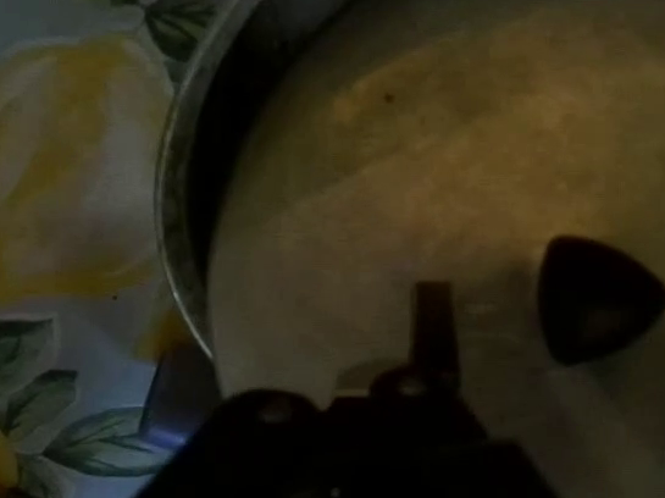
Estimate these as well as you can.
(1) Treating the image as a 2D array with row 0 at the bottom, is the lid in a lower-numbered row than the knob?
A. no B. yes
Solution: A
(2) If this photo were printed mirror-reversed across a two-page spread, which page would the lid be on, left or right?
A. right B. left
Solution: B
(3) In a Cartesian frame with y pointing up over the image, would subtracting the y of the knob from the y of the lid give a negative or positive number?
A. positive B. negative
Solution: A
